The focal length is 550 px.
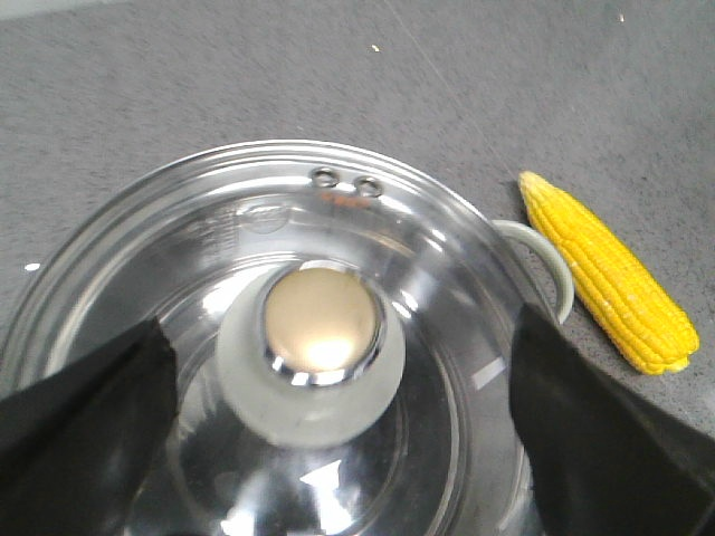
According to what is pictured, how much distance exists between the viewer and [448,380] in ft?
0.91

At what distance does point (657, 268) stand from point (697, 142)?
17.3 centimetres

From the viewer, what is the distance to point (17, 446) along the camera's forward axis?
6.2 cm

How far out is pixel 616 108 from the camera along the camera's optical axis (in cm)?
55.8

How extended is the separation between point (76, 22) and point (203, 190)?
340 millimetres

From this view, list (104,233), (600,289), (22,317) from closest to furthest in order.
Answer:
(22,317), (104,233), (600,289)

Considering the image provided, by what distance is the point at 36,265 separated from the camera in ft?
1.23

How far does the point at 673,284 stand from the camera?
45.8 cm

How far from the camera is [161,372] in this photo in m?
0.10

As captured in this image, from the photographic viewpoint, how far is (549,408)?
93 mm

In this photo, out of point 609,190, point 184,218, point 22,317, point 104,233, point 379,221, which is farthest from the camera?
point 609,190

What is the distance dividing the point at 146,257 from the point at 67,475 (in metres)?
0.20

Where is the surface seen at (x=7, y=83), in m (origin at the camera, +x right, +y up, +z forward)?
(-0.288, 0.131, 0.452)

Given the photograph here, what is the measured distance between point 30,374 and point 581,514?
20.3 cm

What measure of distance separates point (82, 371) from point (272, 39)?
0.50 m

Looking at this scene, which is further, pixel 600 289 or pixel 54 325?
pixel 600 289

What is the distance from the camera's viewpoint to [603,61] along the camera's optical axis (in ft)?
1.95

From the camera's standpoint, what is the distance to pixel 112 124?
17.65 inches

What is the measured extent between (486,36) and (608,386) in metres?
0.57

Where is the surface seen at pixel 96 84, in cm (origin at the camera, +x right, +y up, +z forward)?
(-22.1, 13.5, 46.7)

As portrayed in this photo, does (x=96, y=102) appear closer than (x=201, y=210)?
No

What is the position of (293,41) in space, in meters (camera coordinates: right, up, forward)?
(-0.063, 0.196, 0.534)

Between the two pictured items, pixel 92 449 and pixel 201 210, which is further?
pixel 201 210
